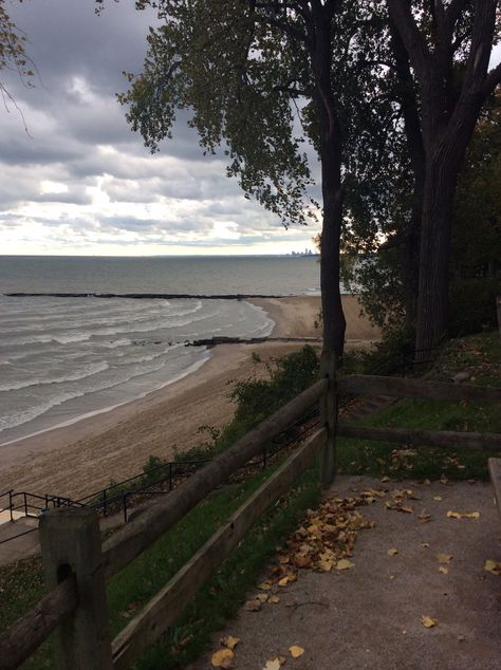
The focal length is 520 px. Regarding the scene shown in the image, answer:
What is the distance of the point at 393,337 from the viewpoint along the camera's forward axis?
16.4 metres

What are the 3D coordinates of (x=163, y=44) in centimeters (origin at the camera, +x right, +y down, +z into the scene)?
(-280, -933, 1662)

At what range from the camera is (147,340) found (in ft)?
173

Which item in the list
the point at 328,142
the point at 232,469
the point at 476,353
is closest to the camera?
the point at 232,469

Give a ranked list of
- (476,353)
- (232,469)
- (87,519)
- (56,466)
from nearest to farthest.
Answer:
(87,519)
(232,469)
(476,353)
(56,466)

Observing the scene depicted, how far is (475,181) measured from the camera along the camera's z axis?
20703 mm

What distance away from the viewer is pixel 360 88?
1823 cm

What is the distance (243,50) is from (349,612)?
16532 millimetres

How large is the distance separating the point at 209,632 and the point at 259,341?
47638 mm

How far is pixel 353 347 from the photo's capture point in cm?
4241

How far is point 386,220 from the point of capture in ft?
68.1

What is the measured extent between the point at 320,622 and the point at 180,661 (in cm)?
103

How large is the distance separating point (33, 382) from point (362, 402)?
27079mm

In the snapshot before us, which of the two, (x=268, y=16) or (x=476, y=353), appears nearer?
(x=476, y=353)

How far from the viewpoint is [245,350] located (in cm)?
4644

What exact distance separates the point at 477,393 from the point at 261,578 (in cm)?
289

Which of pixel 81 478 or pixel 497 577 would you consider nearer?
pixel 497 577

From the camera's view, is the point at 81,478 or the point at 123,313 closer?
the point at 81,478

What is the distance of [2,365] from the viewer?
131ft

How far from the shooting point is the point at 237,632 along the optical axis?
3682 millimetres

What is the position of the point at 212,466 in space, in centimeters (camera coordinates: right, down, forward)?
(-26, 93, 365)

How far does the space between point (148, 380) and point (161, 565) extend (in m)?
30.4

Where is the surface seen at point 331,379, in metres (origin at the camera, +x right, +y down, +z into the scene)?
(0.91, 0.50, 5.80)
